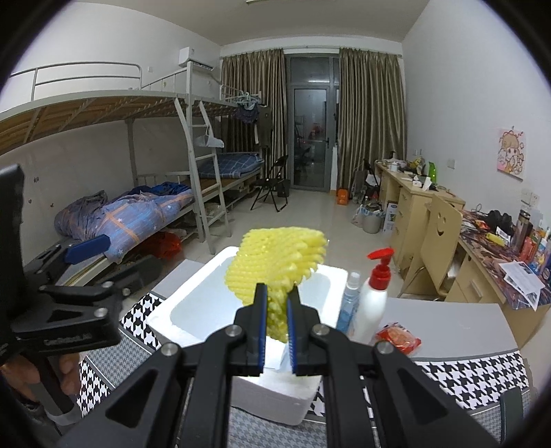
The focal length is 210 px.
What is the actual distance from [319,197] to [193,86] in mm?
2865

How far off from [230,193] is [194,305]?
9.767 feet

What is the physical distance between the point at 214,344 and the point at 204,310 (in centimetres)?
18.5

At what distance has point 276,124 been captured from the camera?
3.301 metres

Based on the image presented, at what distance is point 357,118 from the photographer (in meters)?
2.885

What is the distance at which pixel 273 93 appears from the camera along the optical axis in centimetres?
304.9

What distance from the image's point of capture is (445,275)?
2.531ft

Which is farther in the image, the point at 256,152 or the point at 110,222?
the point at 256,152

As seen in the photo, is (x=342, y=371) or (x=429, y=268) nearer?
(x=342, y=371)

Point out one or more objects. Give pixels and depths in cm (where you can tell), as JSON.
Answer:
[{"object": "yellow foam net sleeve", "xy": [279, 262]}, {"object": "white foam box", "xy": [193, 293], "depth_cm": 22.3}, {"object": "red packet", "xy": [398, 336], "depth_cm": 29.5}, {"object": "blue spray bottle", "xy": [348, 303], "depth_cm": 32.2}]

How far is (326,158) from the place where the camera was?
3487mm

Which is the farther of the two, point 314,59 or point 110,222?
point 314,59

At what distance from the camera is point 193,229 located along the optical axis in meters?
2.178

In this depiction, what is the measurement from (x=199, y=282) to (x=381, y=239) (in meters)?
2.324

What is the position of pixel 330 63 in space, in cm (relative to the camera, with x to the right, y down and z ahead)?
(96.3, -298.2, 267.9)

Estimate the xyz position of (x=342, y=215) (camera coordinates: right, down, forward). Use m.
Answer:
(0.920, -0.275, 2.808)

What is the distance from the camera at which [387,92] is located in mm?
2519

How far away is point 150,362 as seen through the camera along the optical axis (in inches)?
2.15
